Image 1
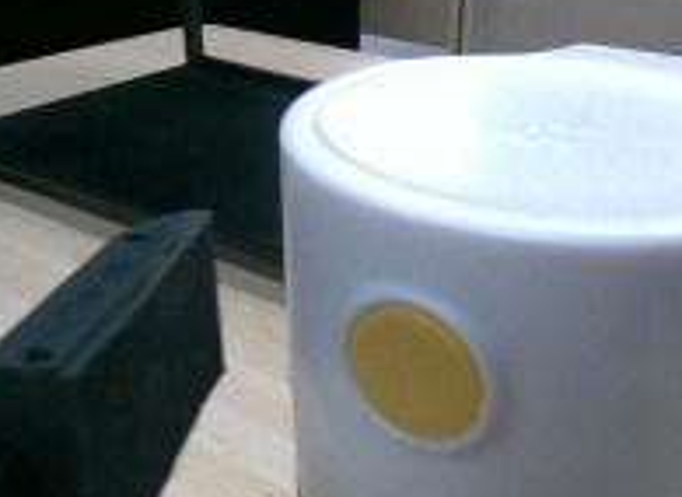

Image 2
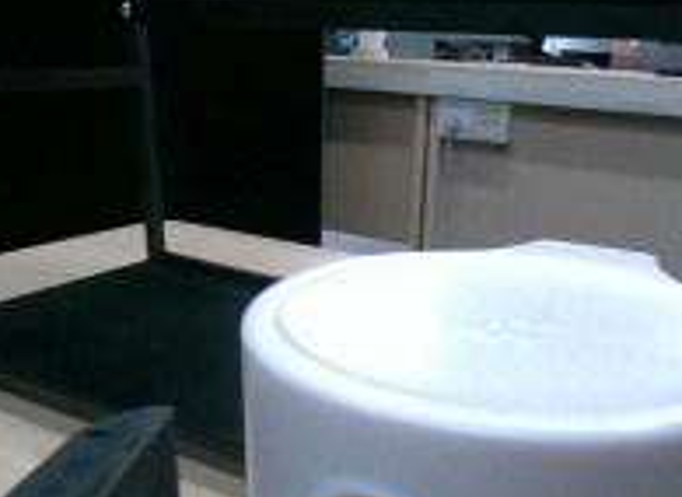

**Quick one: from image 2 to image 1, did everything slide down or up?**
up

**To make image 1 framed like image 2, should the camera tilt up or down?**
up

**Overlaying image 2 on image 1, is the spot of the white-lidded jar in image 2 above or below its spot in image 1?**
below

